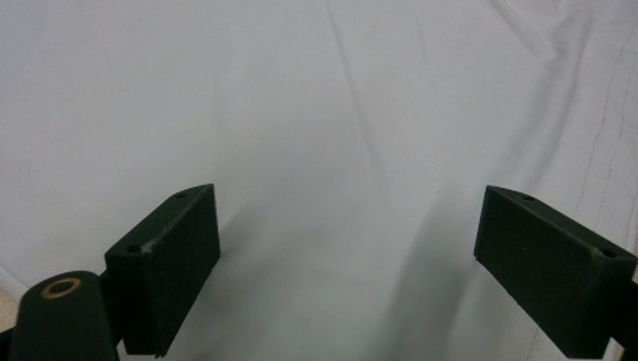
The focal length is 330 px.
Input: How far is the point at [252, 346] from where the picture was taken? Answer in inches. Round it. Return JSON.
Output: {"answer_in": 4}
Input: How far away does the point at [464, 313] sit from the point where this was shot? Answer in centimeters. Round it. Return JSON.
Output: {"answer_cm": 13}
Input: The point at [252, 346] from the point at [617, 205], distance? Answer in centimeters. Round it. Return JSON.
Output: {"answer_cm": 17}
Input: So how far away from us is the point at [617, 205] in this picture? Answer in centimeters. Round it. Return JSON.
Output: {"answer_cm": 15}
